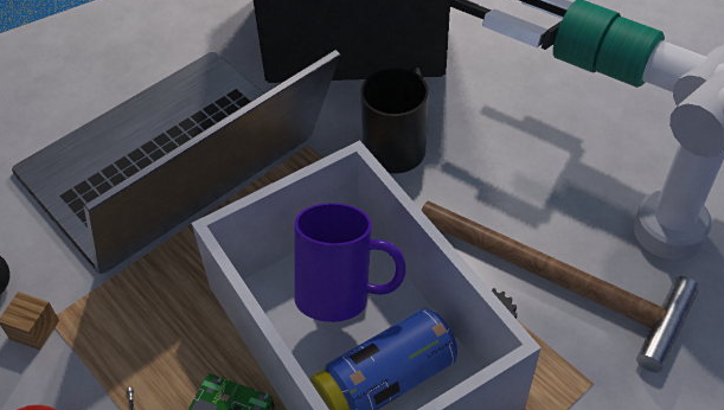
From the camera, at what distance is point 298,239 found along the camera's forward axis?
2.771 feet

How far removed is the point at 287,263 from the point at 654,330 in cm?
39.6

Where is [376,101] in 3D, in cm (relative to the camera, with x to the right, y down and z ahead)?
(1.7, -12.6, 108.7)

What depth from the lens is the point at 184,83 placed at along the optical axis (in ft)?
3.865

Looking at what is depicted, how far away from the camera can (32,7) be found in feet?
7.473

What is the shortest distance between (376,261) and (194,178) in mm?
220

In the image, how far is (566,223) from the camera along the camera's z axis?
1035 millimetres

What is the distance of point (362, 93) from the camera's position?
3.388ft

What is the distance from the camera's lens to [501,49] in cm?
122.0

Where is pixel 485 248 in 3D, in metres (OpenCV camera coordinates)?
(0.137, 0.048, 0.999)

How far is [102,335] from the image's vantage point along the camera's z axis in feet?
3.138

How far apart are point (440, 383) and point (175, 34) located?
643mm

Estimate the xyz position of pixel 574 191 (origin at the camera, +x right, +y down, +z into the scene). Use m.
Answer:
(0.251, -0.016, 1.064)

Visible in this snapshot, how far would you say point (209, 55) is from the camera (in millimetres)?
1211

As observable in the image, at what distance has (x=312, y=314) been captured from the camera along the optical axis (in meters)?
0.873

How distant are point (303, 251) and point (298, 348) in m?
0.144
